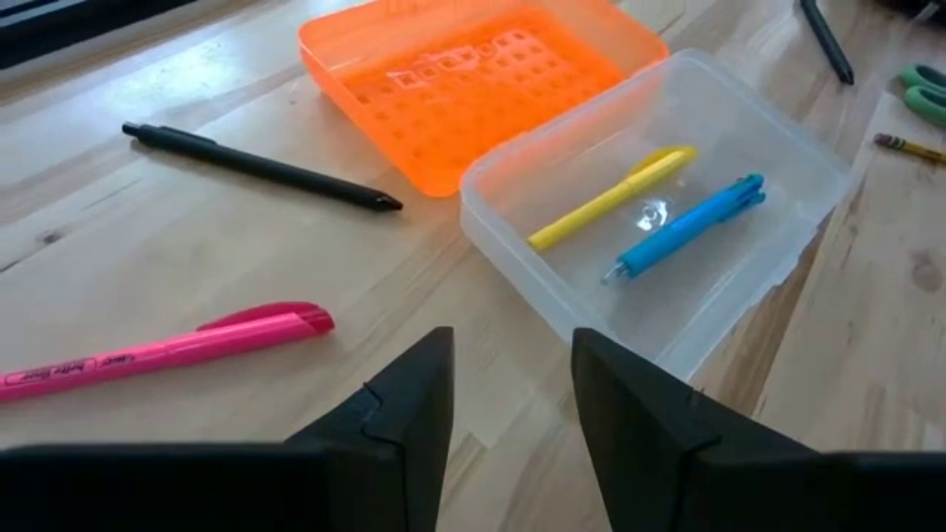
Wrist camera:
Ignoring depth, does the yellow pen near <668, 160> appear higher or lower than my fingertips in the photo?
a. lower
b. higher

b

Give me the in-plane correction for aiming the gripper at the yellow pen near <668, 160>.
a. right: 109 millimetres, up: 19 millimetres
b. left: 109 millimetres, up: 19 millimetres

a

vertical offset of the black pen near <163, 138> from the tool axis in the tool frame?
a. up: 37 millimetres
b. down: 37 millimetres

a

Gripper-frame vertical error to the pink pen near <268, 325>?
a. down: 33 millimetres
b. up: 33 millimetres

a

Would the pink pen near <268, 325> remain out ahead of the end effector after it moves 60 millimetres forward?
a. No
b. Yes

b

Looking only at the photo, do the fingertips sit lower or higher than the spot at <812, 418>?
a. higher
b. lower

a

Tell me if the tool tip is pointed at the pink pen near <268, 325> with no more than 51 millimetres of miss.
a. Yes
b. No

b

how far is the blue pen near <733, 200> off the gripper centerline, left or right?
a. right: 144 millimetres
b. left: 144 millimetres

a

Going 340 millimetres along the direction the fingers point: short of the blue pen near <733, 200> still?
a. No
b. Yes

a

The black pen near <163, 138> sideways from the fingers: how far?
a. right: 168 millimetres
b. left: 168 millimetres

b

